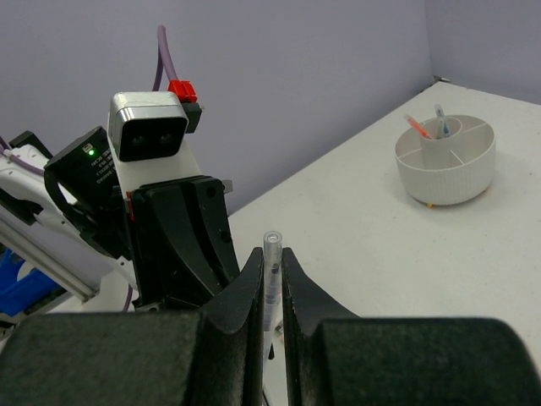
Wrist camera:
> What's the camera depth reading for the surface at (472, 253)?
477 mm
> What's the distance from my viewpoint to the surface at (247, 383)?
61 mm
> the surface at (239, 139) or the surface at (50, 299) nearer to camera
The surface at (239, 139)
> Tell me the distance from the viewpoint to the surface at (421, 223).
552 mm
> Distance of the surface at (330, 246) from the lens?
597 mm
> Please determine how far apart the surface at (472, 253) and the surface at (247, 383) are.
508 mm
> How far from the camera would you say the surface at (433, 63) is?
864 mm
